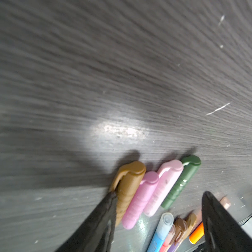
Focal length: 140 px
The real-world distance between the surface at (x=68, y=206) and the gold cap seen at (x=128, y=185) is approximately 43 mm.
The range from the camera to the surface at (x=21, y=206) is 95 mm.
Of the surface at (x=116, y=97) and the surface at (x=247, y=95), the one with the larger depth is the surface at (x=247, y=95).
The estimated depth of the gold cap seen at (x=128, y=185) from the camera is 95 mm.
